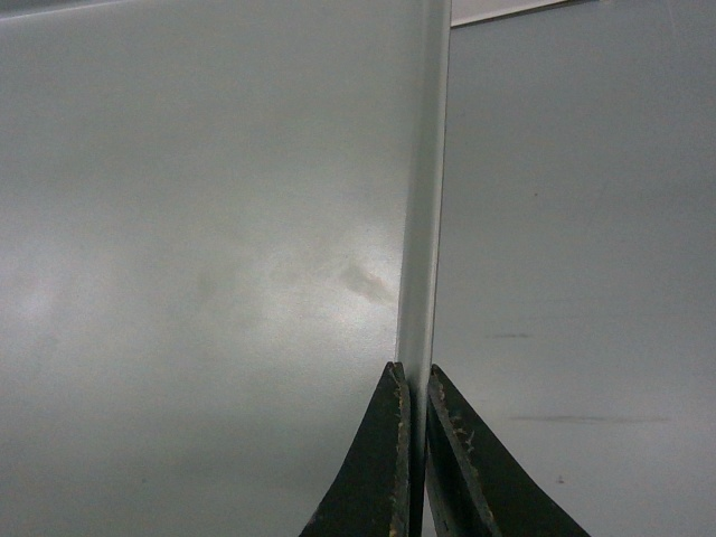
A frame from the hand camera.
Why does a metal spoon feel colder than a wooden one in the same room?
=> Metal conducts heat away from your hand faster than wood does.
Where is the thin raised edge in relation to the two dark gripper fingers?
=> Between them
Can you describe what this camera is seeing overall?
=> The view is mostly plain, pale grey surfaces, with a thin raised edge running from top to bottom between them. Two dark, pointed gripper fingers reach up from the bottom, one on each side of that edge. The surfaces carry a few faint smudges and marks.
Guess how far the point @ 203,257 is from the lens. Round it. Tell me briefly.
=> About 13 cm from the camera.
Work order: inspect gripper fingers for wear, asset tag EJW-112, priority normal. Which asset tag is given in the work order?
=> The asset tag given is EJW-112.
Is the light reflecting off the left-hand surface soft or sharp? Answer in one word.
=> Soft
